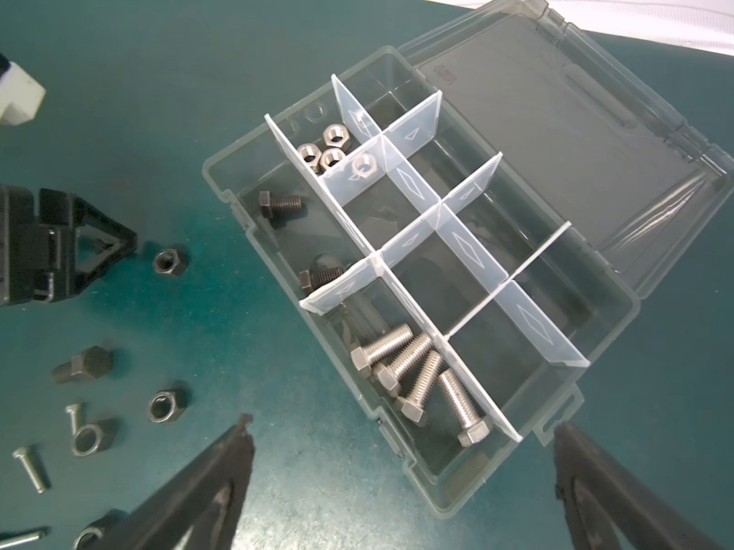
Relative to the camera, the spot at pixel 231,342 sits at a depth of 27.6 cm.
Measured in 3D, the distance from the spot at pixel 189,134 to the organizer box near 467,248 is 30.3 cm.
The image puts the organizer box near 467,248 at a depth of 24.1 cm.
